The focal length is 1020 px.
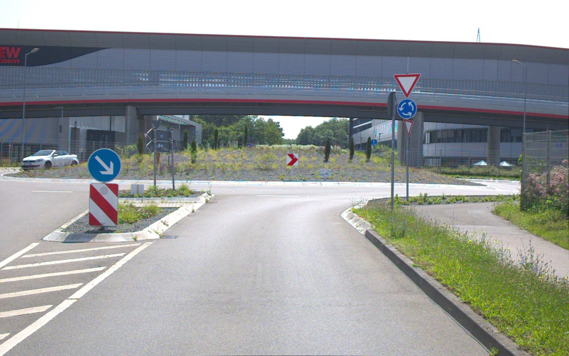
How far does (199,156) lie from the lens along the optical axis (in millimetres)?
55498

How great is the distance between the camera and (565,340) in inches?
287

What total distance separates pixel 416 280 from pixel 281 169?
34582mm

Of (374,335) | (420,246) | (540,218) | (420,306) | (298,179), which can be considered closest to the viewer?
(374,335)

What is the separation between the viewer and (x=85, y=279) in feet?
39.7

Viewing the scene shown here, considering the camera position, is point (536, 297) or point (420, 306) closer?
point (536, 297)

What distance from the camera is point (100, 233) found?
17.3 metres

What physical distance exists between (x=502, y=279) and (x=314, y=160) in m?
41.7

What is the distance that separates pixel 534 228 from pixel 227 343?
1498cm

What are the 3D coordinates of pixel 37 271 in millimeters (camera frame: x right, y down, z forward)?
(-3127, 1228, 12942)

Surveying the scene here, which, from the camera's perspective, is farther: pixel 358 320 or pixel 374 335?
pixel 358 320

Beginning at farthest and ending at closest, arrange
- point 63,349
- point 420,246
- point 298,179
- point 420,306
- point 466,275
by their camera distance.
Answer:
1. point 298,179
2. point 420,246
3. point 466,275
4. point 420,306
5. point 63,349

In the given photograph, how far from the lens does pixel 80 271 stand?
42.6ft

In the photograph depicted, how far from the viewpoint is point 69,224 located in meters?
21.1

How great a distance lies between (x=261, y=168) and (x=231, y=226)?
26.3 metres

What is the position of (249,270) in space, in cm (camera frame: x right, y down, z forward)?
(-43, 124, 1329)

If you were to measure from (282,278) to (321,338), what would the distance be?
4.08m

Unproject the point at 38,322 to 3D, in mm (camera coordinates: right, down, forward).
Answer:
(-2189, 1318, 9117)

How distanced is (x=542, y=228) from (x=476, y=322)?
13.2m

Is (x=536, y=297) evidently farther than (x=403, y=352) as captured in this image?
Yes

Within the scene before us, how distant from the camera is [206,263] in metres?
14.0

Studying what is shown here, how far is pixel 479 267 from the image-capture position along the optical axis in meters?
11.4

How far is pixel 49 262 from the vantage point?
13863 millimetres
